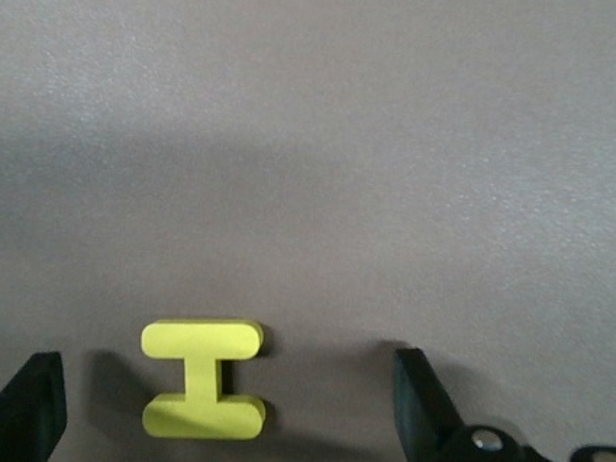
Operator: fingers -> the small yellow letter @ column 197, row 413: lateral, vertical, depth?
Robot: The fingertips need to go 0.7cm to the left, 0.6cm down and 1.9cm back.
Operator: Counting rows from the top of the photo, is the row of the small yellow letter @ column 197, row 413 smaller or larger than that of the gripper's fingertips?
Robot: The row number is larger for the small yellow letter @ column 197, row 413.
